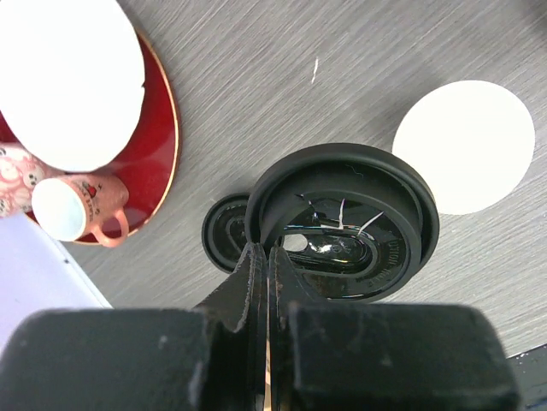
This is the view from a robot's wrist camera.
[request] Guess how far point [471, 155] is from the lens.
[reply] Roughly 8.9 in
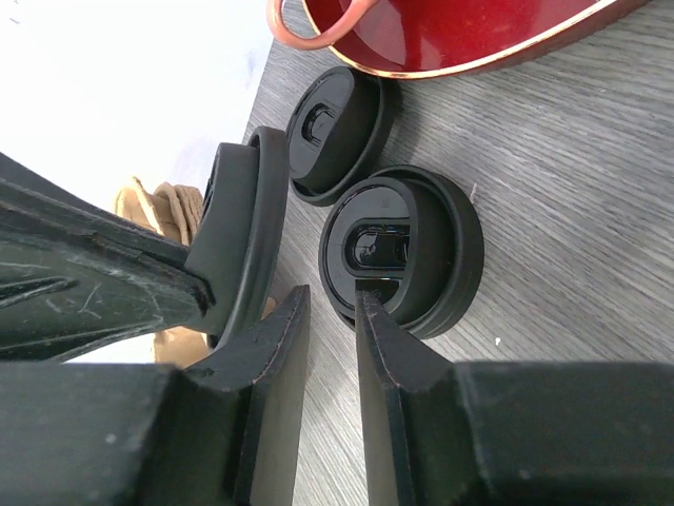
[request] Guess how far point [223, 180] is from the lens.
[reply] Roughly 5.0 in
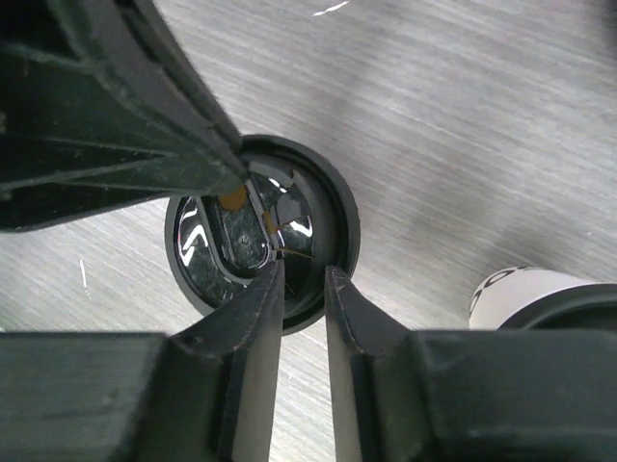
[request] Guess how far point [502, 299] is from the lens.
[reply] Roughly 6.5 in
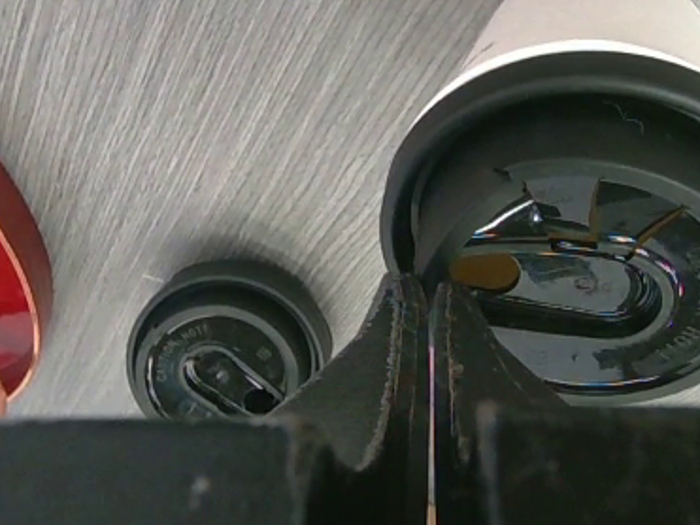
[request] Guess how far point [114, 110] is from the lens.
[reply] Roughly 12.6 in
